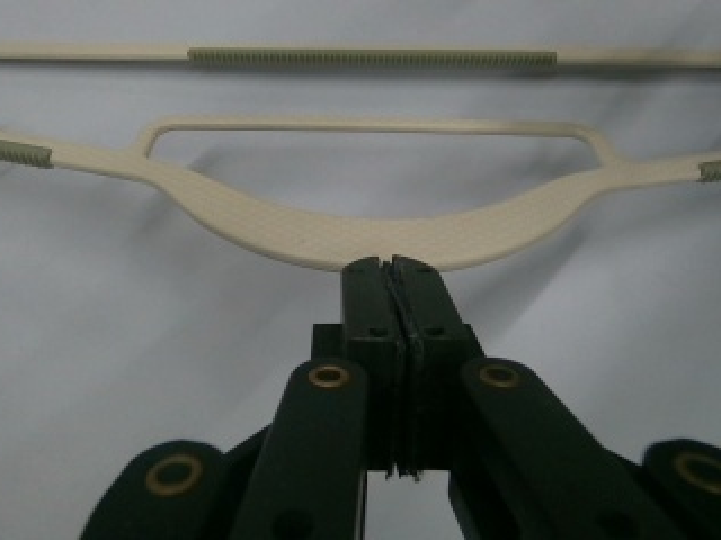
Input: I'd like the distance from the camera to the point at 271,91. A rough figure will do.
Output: roughly 0.20 m
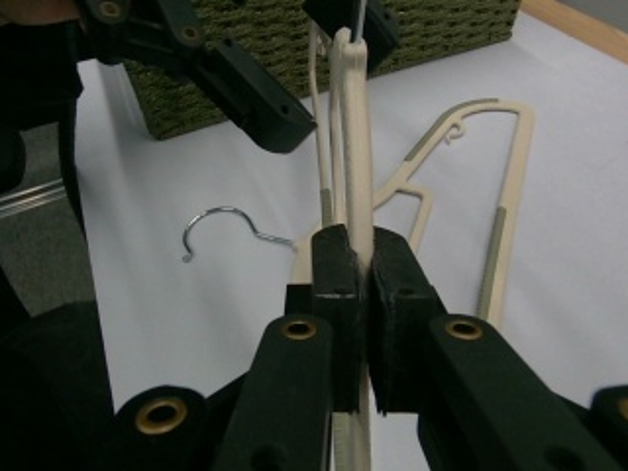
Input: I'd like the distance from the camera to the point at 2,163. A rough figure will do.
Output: roughly 0.35 m
